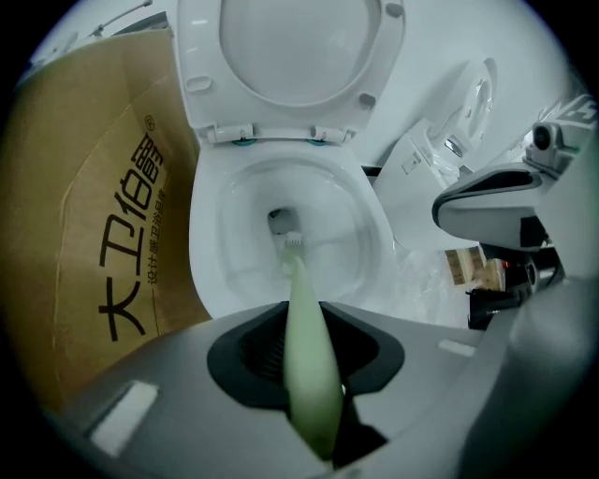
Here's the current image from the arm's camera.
**which of point (361, 237) and point (419, 229) does the camera see from farther away**
Point (419, 229) is farther.

**Report the point-to-point distance between point (343, 185) and point (419, 229).**
Best guess: 0.548 m.

**What is the distance between the camera and point (343, 185)?**
0.315 m, roughly.

**How far into the scene is point (344, 277), counting from the camera?**
Point (344, 277) sits about 0.281 m away.

